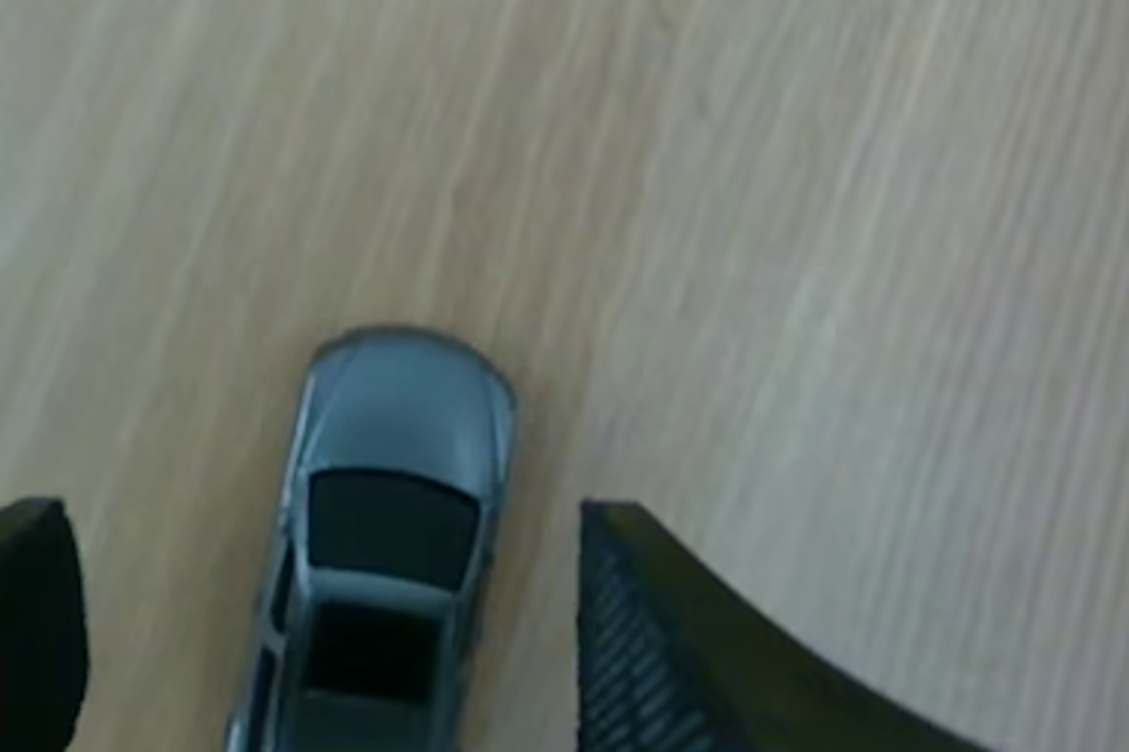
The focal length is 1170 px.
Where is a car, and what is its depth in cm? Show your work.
Position in the image: (342, 735)
Edge pixels: (259, 606), (474, 644)
Span in the image = sqrt((474 - 259)**2 + (644 - 606)**2) = 218 px
Physical span ~ 2.5 cm
Depth = focal length * physical span / span in the image = 1170 * 2.5 / 218 = 13.4 cm
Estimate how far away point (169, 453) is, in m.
0.149
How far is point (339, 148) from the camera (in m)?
0.155
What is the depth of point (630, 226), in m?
0.157
